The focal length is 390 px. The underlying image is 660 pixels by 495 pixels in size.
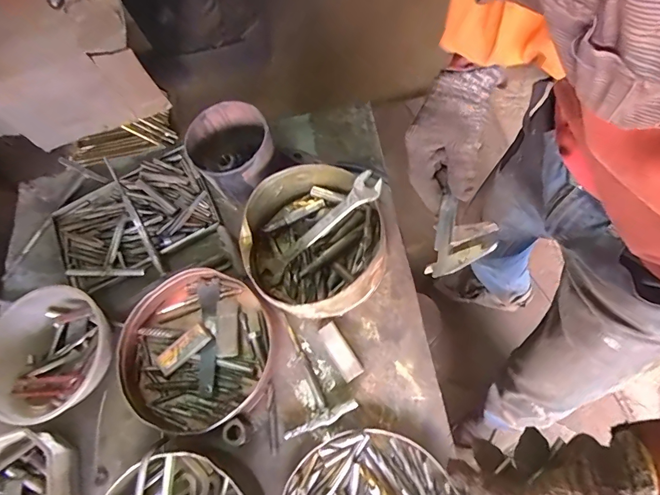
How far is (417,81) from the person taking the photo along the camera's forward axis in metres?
2.232

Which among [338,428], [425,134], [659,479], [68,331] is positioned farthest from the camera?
[68,331]

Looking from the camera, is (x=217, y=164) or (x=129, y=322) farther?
(x=217, y=164)

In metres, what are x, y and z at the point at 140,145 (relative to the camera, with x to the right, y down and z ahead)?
(-0.730, -0.392, 1.516)

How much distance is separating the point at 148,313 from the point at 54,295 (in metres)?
0.126

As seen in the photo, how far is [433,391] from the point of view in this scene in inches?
19.03

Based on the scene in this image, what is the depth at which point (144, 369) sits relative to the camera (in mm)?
525

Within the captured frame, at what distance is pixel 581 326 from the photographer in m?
0.503

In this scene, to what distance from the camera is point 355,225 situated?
54.4 cm

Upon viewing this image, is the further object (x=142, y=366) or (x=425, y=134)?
(x=142, y=366)

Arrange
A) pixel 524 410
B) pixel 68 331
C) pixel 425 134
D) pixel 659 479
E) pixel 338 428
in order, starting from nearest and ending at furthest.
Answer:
pixel 659 479 < pixel 425 134 < pixel 338 428 < pixel 68 331 < pixel 524 410

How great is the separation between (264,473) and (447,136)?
1.443 feet

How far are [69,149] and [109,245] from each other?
109.0 cm

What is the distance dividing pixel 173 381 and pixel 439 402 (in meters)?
0.340

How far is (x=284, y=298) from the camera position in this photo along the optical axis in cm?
52.8

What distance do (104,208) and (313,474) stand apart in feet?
1.634

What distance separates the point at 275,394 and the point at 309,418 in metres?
0.052

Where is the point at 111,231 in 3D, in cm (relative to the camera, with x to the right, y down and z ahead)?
(-33.8, -2.4, 60.7)

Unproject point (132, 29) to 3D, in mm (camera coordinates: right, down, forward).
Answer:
(-609, -670, 1208)

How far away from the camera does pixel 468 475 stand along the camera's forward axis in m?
0.365

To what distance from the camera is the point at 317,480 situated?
454 millimetres

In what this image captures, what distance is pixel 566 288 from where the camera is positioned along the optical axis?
54.3 cm

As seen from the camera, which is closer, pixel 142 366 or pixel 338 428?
pixel 338 428
